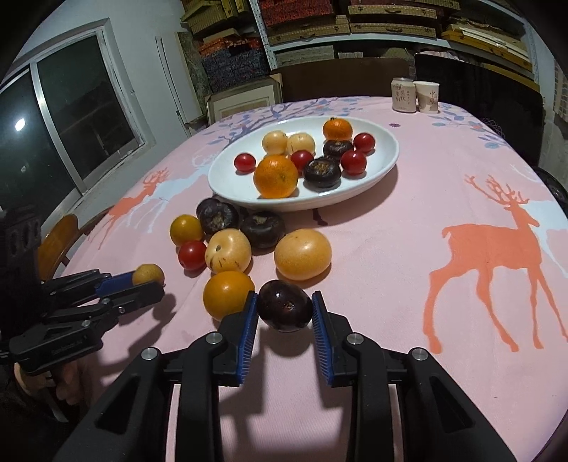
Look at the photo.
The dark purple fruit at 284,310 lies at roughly 0.105 m from the camera.
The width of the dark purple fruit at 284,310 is 0.031 m.
